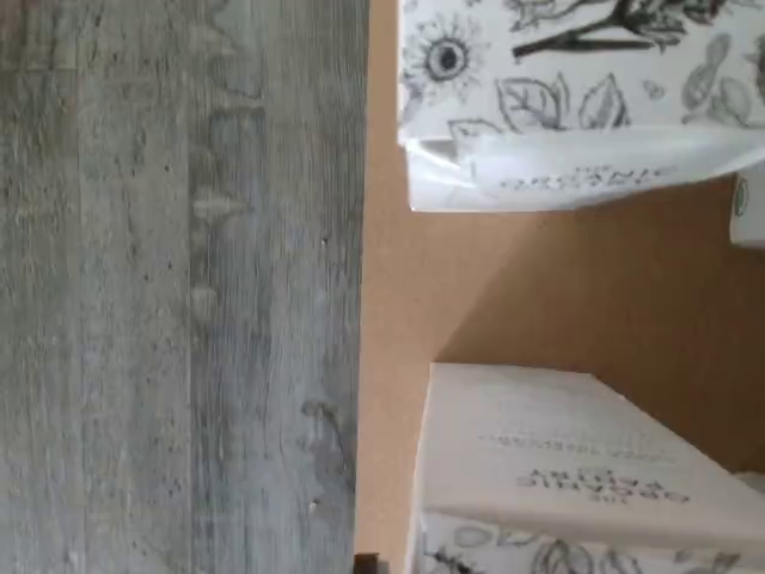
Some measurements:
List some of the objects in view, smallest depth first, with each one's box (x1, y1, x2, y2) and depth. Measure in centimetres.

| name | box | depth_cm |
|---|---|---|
| white printed box | [398, 0, 765, 210] | 10.6 |
| white printed box | [406, 365, 765, 574] | 13.9 |
| brown cardboard sheet | [356, 0, 765, 574] | 28.8 |

